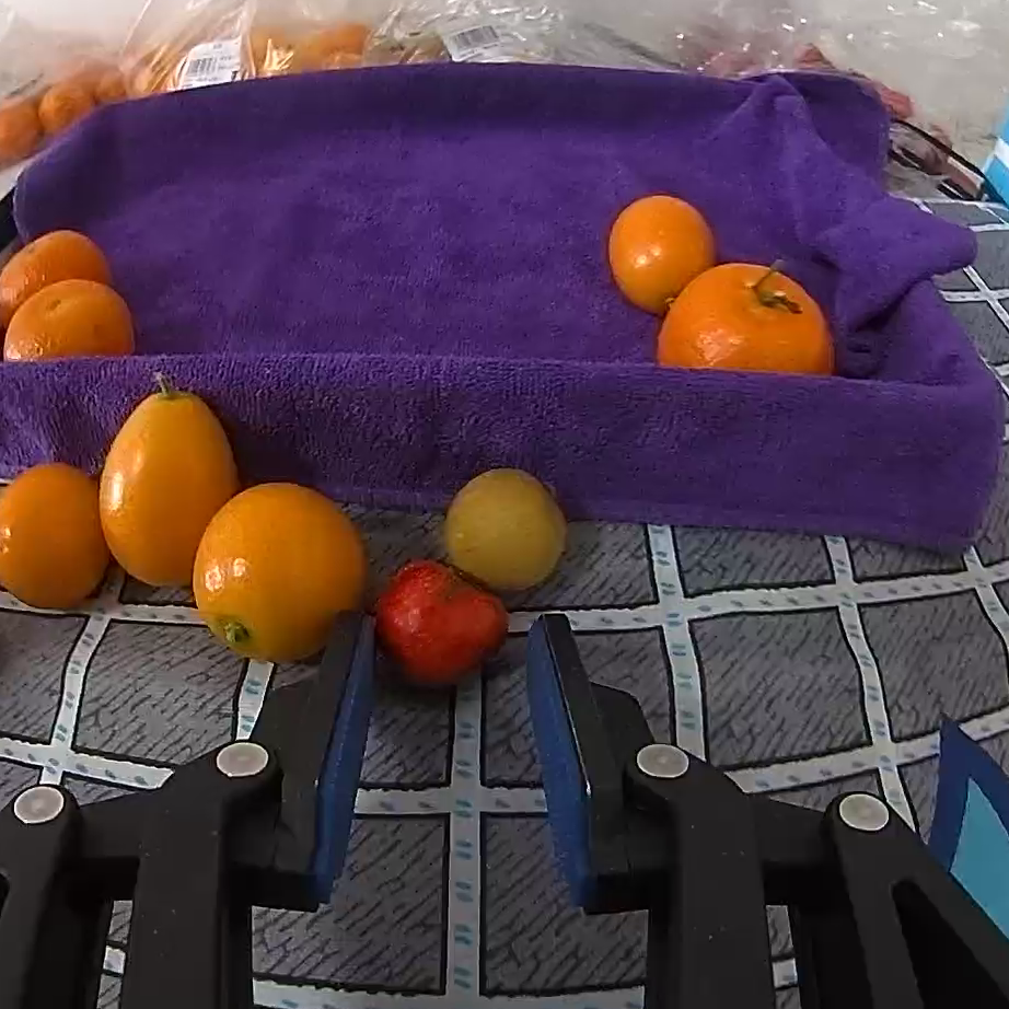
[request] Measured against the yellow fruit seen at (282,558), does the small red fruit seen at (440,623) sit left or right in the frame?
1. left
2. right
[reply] 2.
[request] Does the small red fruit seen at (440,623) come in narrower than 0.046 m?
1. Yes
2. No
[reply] 1.
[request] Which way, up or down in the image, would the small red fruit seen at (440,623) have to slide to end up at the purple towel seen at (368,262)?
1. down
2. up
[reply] 2.
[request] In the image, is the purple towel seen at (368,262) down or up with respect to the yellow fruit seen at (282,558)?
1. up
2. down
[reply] 1.
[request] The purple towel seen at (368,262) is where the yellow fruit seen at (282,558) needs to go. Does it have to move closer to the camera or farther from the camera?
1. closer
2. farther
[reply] 2.
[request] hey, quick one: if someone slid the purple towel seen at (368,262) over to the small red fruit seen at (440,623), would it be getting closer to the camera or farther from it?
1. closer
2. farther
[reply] 1.
